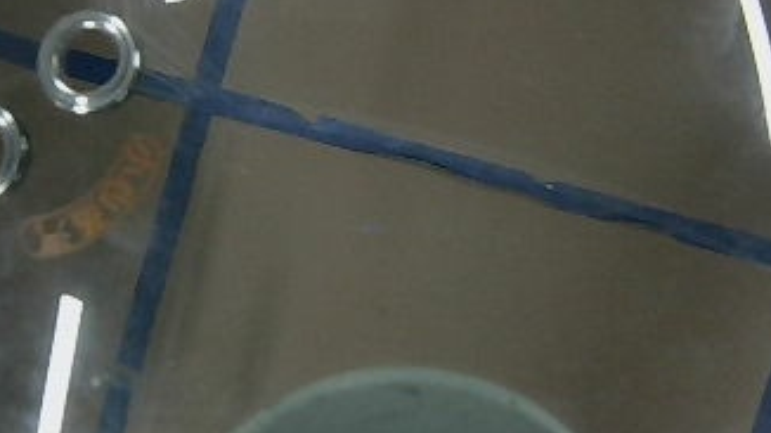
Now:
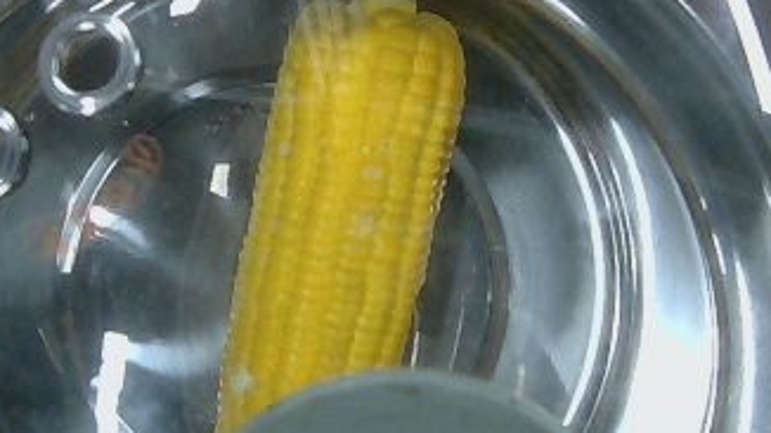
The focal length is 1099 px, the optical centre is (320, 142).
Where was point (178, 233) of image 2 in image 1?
out of view
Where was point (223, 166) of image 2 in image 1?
out of view
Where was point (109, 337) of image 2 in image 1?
out of view
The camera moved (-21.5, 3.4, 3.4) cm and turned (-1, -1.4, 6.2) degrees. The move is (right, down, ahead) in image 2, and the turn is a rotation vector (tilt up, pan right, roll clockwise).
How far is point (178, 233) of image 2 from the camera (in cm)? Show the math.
In image 1: out of view, so can't triangulate
Estimated depth ~ 31.5 cm
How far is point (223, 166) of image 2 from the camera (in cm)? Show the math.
In image 1: out of view, so can't triangulate
Estimated depth ~ 31.4 cm
